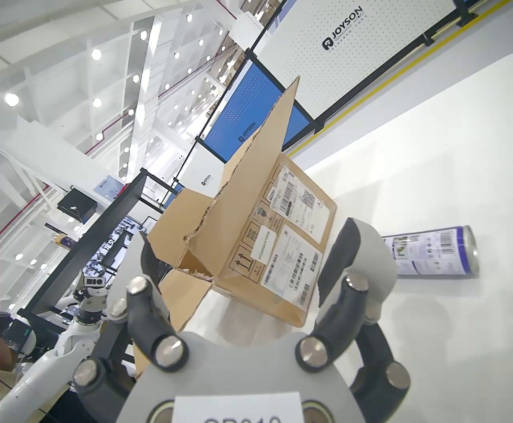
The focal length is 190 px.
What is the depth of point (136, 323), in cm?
6.8
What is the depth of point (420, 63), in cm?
143.1
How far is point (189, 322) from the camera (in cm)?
60.8
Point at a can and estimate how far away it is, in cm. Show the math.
Pixel: (430, 249)
Edges: (428, 230), (434, 278)
Size in the image = √((434 − 428)² + (278 − 230)²) = 48 px
Physical size ≈ 4.7 cm
Distance from the camera = focal length × physical size ÷ size in the image = 190 × 4.7 ÷ 48 = 18.6 cm
